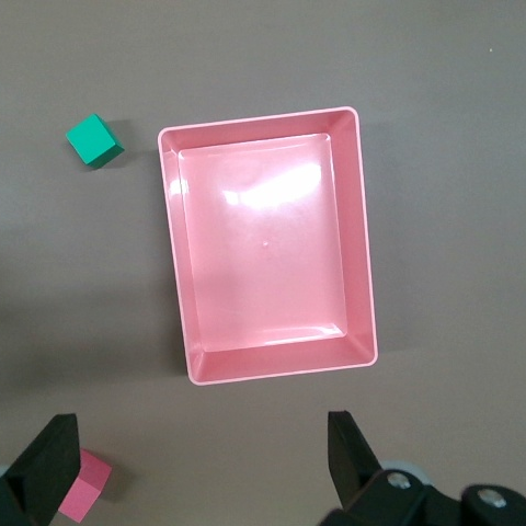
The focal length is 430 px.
Operator: What's the left/right, up/down, in/out move that gets the jaws onto the pink tray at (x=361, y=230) in centimetres? A rough figure will do.
Robot: 18cm right, 6cm up and 38cm forward from the fingertips.
